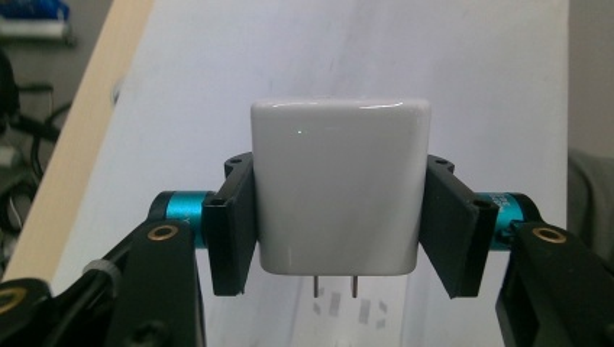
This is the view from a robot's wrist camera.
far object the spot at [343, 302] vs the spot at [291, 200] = The spot at [343, 302]
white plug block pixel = [339, 190]
